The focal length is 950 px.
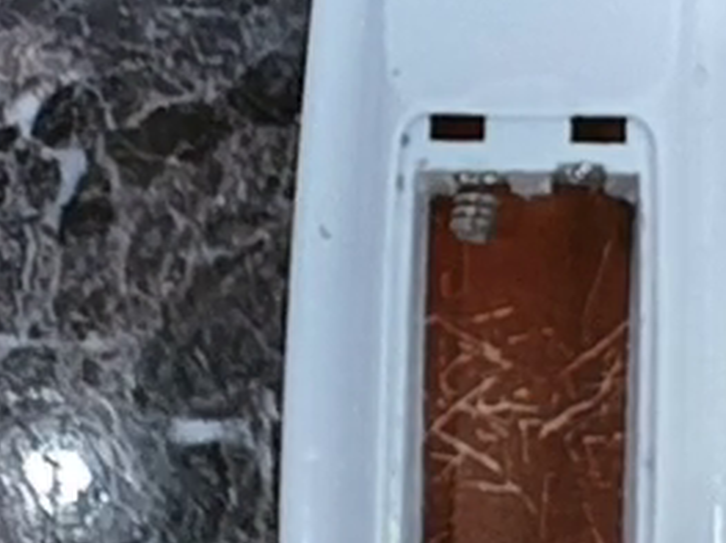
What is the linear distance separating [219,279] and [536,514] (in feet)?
0.188

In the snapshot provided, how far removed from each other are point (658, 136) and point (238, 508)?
0.246 feet

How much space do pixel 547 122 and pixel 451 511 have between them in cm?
3.9

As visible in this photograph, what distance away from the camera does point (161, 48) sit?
0.133 m

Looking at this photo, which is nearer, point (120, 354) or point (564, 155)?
point (564, 155)

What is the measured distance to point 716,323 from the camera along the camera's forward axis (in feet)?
0.279

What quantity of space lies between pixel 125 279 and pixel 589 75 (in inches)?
2.83

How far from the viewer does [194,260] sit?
0.425ft

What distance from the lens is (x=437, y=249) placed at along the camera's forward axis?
0.311 ft

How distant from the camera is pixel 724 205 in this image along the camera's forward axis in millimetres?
86

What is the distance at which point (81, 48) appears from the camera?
134 millimetres

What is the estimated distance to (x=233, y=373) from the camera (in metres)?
0.128

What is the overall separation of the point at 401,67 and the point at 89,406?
6.8cm

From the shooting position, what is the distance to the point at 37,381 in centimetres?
13.0

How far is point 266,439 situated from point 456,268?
1.78 inches

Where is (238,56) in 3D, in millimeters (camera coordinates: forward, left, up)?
(132, 18, 30)

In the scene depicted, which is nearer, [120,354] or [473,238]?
[473,238]

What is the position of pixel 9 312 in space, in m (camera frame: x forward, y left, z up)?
(0.131, 0.051, -0.007)

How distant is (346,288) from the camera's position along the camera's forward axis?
0.301ft

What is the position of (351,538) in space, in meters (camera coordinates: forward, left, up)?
(0.088, 0.001, -0.025)
